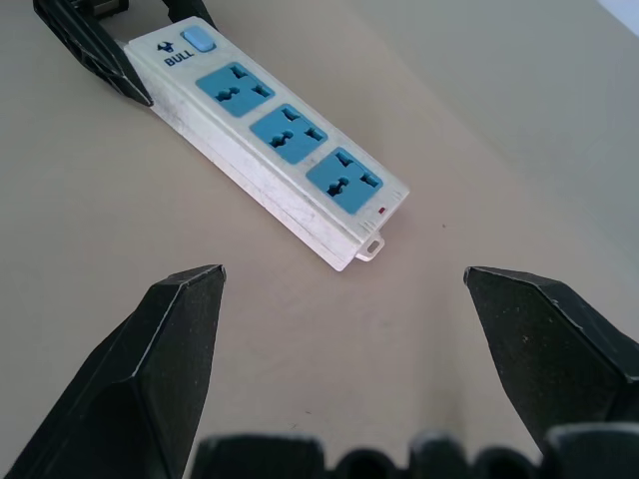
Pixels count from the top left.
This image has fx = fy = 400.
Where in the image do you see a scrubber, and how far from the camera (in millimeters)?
I can't find the scrubber in this picture.

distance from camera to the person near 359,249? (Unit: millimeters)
There isn't a person in this view.

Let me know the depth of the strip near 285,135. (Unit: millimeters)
Roughly 223 mm.

